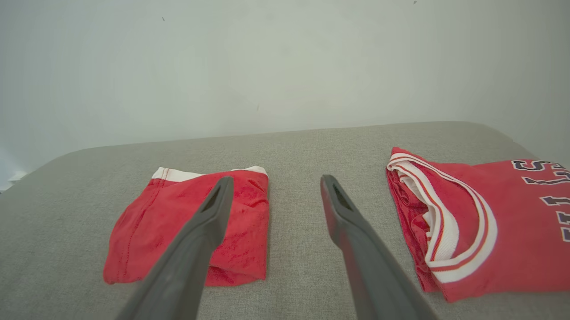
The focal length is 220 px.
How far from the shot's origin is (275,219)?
26.2 centimetres

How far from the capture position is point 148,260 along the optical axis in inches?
7.62

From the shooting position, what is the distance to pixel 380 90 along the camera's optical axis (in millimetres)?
563

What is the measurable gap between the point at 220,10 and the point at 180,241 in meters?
0.595

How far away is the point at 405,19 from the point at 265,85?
35.7cm

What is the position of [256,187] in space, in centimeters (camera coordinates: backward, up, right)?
(-25.3, -1.4, -3.3)

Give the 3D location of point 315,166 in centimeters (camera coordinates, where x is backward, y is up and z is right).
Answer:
(-33.4, 1.4, 4.7)

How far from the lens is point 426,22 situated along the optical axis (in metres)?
0.467

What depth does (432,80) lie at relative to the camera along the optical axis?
1.753 feet

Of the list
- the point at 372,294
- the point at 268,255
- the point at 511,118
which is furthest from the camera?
the point at 511,118

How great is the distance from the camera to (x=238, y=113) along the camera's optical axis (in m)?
0.638

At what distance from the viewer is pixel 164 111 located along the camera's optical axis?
2.144 ft

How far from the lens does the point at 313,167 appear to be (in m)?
0.333

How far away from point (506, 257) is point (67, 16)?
3.109 ft

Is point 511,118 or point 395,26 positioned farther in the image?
point 511,118

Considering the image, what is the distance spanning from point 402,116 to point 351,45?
23.8cm

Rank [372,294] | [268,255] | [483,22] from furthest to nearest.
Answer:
[483,22]
[268,255]
[372,294]

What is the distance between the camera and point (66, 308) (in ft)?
0.695

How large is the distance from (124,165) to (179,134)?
309 millimetres

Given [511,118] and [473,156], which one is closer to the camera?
[473,156]

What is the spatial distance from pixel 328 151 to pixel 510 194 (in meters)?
0.229

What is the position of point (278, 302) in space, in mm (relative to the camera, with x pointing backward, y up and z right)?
(-193, -115, -6)

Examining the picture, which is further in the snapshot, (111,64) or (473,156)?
(111,64)
